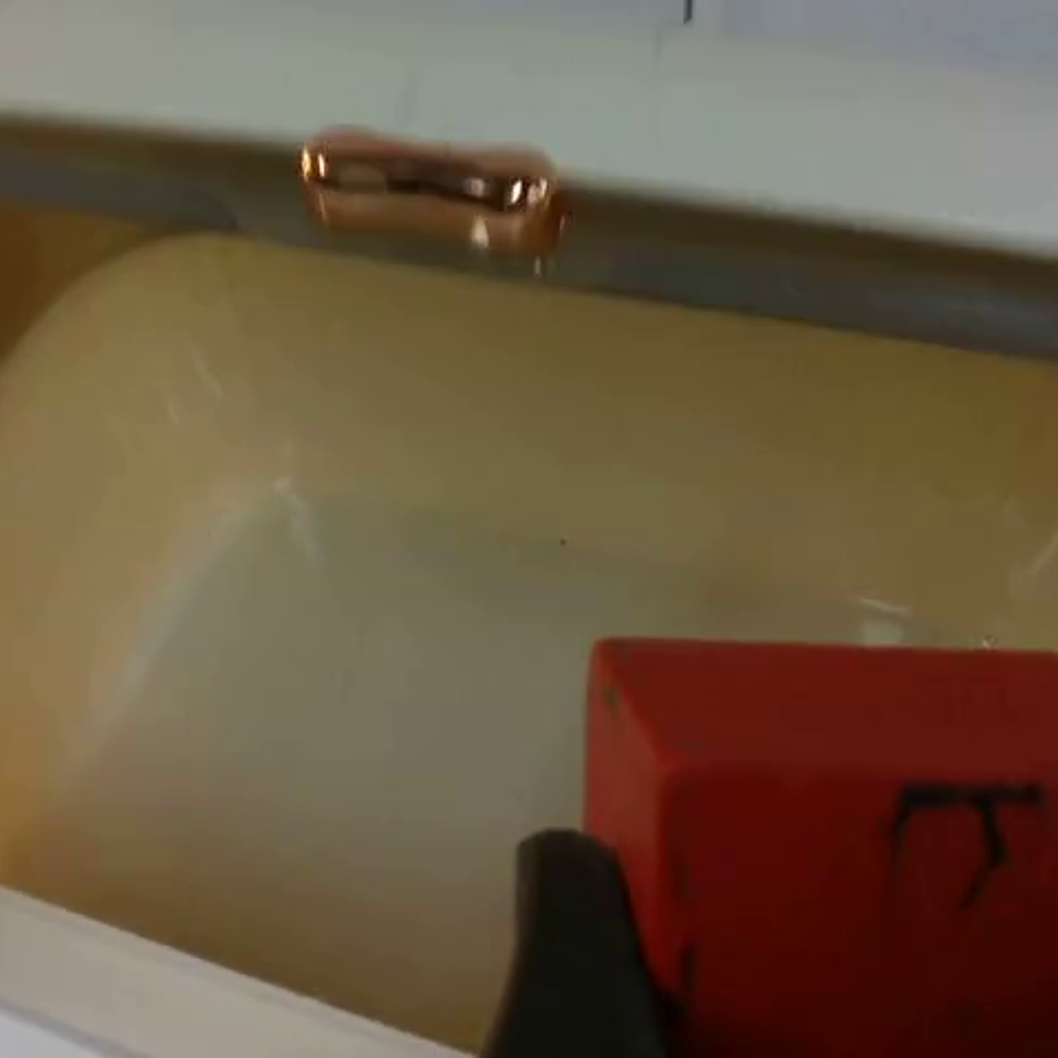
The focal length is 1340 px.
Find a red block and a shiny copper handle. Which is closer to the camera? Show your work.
Red block: pixel (847, 827), depth ≈ 9.9 cm
Shiny copper handle: pixel (494, 199), depth ≈ 23.4 cm
Depths: 9.9 < 23.4
Closer to the camera: red block
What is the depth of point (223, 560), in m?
0.50
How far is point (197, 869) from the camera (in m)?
0.43
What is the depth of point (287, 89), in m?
0.26
